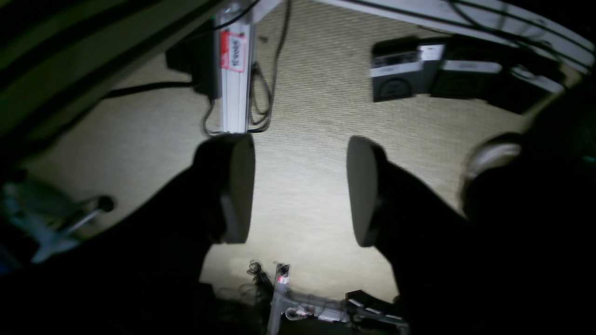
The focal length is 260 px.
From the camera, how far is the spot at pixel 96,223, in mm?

Roughly 1176 mm from the viewpoint.

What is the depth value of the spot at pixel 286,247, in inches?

Depth: 43.5 in.

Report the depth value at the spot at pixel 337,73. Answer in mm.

Roughly 557 mm from the viewpoint.

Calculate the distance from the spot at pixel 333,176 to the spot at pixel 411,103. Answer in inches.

Roughly 11.9 in.

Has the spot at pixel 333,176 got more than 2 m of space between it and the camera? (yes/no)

No

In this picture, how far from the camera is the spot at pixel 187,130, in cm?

It's roughly 75.1 cm from the lens.

